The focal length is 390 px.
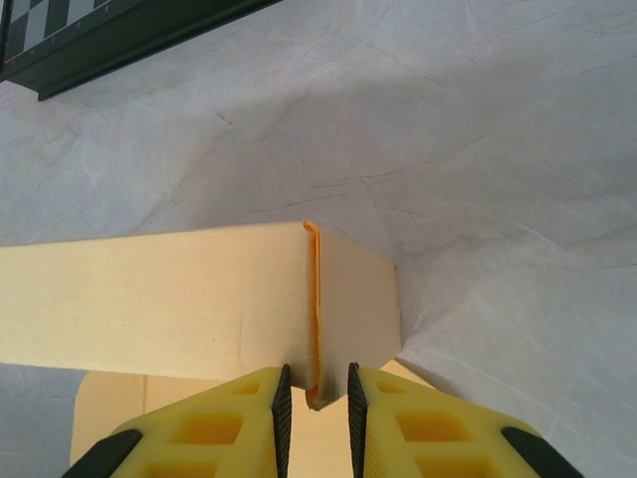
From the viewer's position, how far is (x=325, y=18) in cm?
22.2

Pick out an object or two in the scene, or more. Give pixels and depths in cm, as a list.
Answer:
- chessboard [100, 39]: 30.2 cm
- paper box [150, 299]: 11.7 cm

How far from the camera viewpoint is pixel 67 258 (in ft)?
0.44

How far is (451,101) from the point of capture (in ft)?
0.58

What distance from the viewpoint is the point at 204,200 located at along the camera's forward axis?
0.26 meters

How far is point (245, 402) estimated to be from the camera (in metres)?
0.07

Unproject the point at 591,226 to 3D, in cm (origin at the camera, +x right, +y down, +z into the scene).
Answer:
(10.3, -0.5, 14.3)

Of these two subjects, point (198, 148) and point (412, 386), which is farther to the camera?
point (198, 148)

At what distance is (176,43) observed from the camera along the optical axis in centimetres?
29.5

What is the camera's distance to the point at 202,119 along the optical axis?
0.883 ft

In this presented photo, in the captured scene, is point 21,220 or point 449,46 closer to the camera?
point 449,46

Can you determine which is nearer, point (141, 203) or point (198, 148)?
point (198, 148)

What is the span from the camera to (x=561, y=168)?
150mm

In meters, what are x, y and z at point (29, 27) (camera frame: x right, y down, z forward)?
(-0.259, -0.194, 0.353)

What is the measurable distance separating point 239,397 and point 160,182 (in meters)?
0.25

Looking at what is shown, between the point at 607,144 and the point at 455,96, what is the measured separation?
0.207 ft

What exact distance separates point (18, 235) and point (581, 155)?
0.49m

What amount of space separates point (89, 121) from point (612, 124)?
38.7cm
